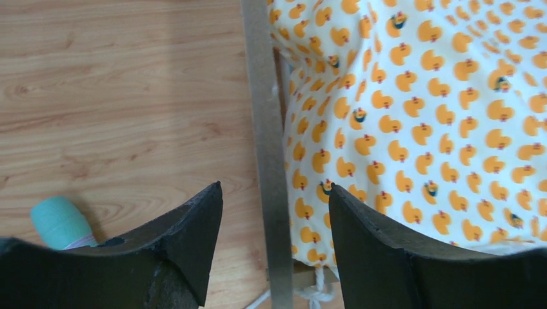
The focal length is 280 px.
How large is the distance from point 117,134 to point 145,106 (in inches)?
2.12

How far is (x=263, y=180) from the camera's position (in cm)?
12.3

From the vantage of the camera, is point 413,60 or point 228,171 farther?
point 228,171

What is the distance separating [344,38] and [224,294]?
0.317 m

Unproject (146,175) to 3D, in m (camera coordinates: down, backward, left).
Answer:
(0.024, -0.368, 0.176)

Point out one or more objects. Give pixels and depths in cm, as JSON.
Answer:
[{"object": "cushion", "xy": [418, 96], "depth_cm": 21.1}]

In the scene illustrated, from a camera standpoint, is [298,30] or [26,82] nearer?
[298,30]

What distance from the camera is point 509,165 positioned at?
0.218 meters

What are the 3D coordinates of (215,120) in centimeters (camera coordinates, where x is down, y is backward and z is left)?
(-5.2, -38.9, 8.8)

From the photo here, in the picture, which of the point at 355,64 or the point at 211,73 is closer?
the point at 355,64

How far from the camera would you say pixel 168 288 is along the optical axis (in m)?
0.072

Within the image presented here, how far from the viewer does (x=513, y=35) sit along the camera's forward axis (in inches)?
10.41

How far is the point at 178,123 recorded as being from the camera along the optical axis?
385mm

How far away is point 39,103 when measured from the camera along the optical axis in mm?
378

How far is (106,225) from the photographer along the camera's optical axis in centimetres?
35.2

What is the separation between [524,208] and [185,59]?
422 mm

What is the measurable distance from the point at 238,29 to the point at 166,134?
7.52 inches

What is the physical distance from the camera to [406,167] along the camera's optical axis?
0.655 ft
